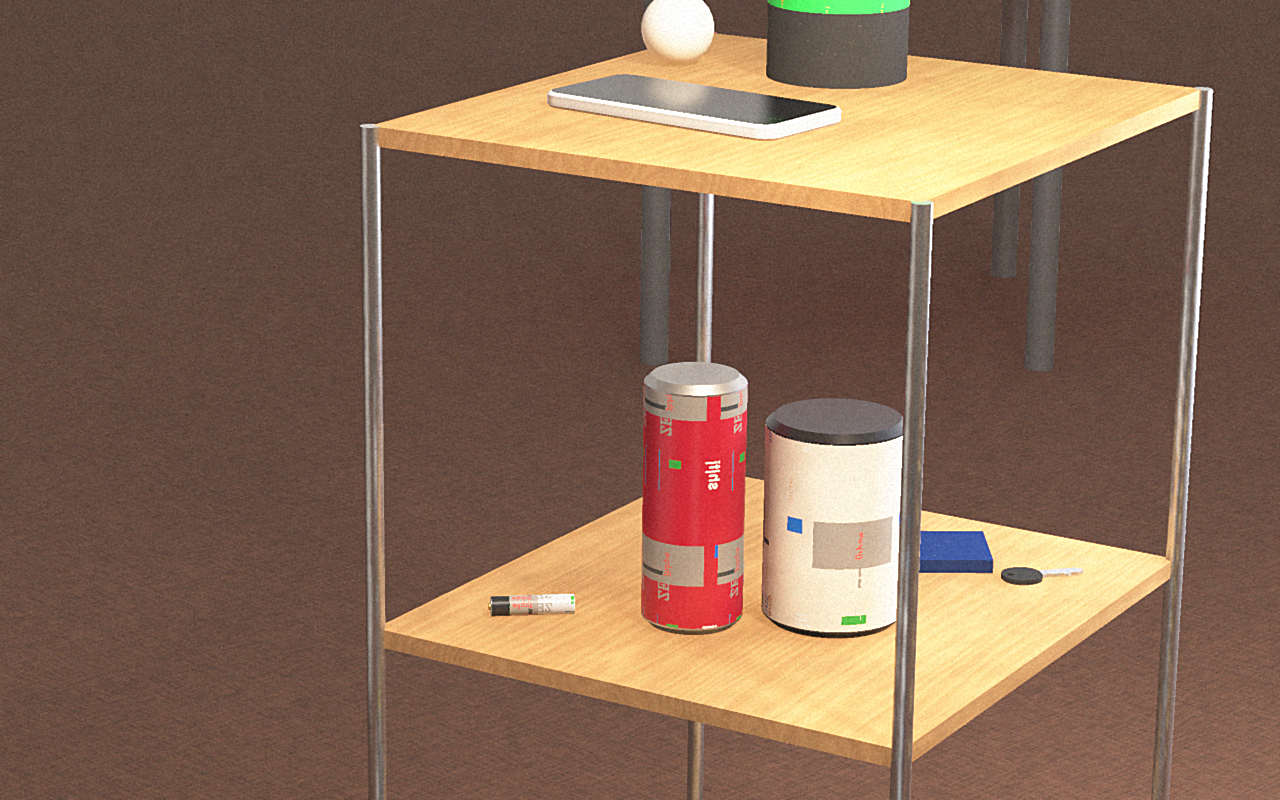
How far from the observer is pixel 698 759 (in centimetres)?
201.2

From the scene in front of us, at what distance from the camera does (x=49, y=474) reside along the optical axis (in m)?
2.848

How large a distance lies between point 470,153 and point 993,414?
153.5 centimetres

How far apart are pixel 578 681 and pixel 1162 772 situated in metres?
0.396

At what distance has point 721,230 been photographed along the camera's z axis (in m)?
3.778

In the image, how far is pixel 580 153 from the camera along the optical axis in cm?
156.0

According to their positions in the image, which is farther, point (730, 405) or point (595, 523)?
point (595, 523)

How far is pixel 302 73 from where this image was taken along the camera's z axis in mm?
4702

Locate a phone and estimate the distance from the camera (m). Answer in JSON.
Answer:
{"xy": [695, 107], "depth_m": 1.631}

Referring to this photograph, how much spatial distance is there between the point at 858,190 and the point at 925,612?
0.318m

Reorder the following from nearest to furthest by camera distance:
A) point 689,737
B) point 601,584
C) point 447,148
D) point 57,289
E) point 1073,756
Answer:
1. point 447,148
2. point 601,584
3. point 689,737
4. point 1073,756
5. point 57,289

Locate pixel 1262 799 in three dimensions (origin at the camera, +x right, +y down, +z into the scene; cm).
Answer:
(41.7, 26.8, 218.7)

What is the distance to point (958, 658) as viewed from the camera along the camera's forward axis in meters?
1.659

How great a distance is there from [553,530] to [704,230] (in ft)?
2.726

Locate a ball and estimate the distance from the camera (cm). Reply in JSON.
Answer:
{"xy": [677, 30], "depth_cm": 176.7}

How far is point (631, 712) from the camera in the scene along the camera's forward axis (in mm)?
2325

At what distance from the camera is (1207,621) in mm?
2522

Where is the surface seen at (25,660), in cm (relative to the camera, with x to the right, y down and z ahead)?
(-45.4, 19.2, 241.0)
